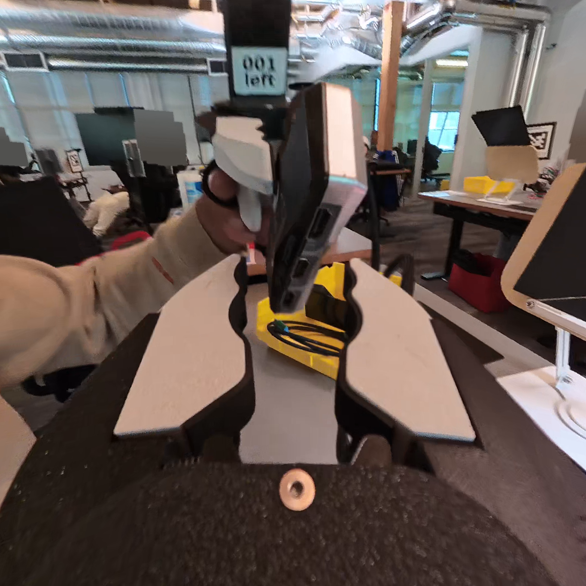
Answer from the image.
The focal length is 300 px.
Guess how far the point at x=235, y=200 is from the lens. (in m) 0.214 meters.
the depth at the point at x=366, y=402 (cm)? 6.9 centimeters.
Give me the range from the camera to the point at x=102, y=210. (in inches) 131.6 inches.
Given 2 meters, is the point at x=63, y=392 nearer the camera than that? Yes.
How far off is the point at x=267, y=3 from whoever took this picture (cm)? 18.0 centimeters.
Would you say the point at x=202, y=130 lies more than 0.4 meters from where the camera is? No.
